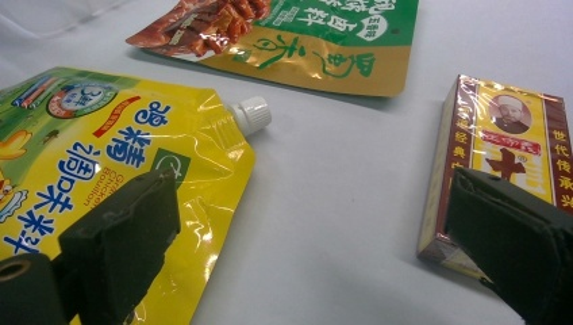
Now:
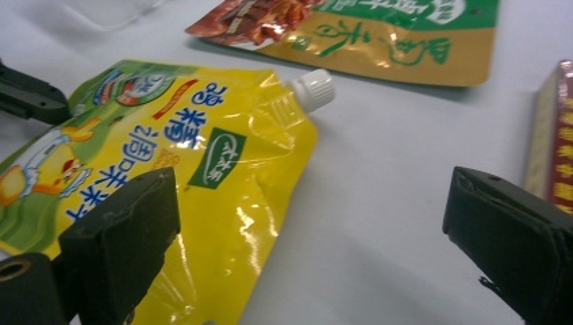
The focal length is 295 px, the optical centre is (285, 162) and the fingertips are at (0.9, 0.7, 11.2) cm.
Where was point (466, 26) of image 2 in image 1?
[388, 43]
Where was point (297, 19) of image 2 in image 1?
[239, 33]
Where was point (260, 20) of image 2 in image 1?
[202, 33]
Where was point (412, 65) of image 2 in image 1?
[342, 77]
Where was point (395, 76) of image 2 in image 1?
[326, 87]
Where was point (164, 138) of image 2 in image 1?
[107, 157]
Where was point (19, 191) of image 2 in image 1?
out of view
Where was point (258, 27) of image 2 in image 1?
[201, 39]
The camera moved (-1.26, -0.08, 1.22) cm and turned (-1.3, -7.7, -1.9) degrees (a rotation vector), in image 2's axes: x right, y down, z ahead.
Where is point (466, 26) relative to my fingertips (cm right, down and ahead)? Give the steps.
Same point in image 1: (388, 43)
Lens distortion: small, but the parallax is too slight for a reliable depth
Depth ≈ 20.7 cm
Right of the camera = (x − centre x) × depth / focal length = (466 − 285) × 20.7 / 295 = 12.7 cm
Down from the camera = (y − centre y) × depth / focal length = (26 − 162) × 20.7 / 295 = -9.5 cm
From the fingertips = (right, down, depth) − fingertips = (12.7, -9.5, 20.7) − (0.9, 0.7, 11.2) = (11.8, -10.2, 9.5) cm
Is that point where the fingertips would close? no
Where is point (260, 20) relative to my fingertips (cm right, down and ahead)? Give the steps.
Same point in image 1: (202, 33)
Lens distortion: small
Corrected for the turn = (202, 33) rotated by (1.3, 7.7, 1.9) degrees = (247, 27)
Shift in x = 247 − 260 = -13 px
Pixels from centre = 247 − 285 = -38 px
Depth = (focal length × move right − pixels from centre × move ahead) / shift = (295 × (-1.26) − (-38) × 1.22) / (-13) = (-371.7 − (-46.36)) / (-13) = -325.34 / (-13) = 25.0 cm
Right of the camera = (x − centre x) × depth / focal length = (260 − 285) × 25.0 / 295 = -2.1 cm
Down from the camera = (y − centre y) × depth / focal length = (20 − 162) × 25.0 / 295 = -12.0 cm
From the fingertips = (right, down, depth) − fingertips = (-2.1, -12.0, 25.0) − (0.9, 0.7, 11.2) = (-3.0, -12.7, 13.8) cm
Is that point where the fingertips would close? no
